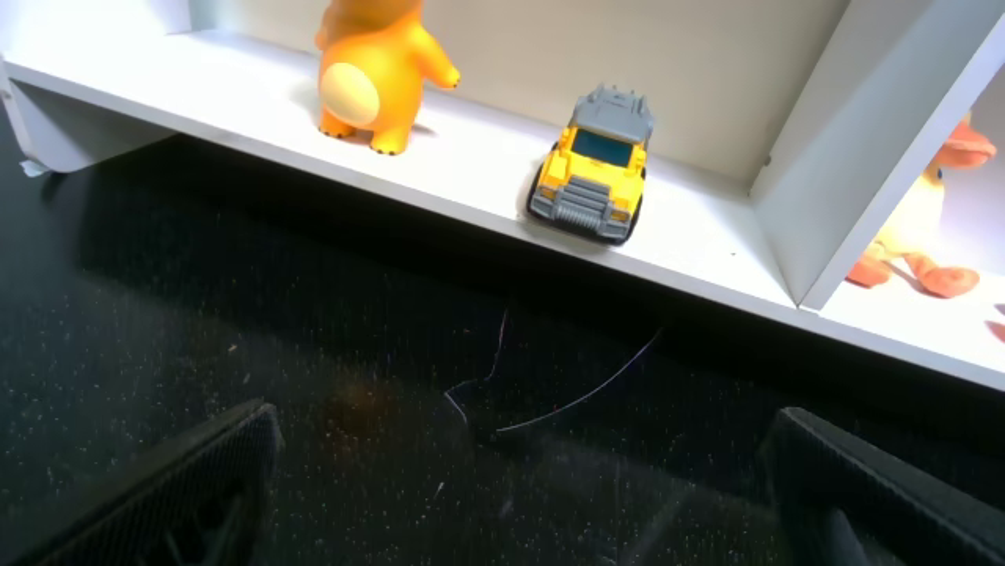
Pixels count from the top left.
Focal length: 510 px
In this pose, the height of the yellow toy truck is 2.7 inches.
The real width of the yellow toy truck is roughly 2.0 inches.
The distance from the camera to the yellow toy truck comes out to 10.5 inches.
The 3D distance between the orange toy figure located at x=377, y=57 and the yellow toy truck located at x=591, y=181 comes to 5.9 inches.
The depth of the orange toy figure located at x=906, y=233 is 12.7 inches.
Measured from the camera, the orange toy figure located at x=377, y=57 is 12.0 inches away.
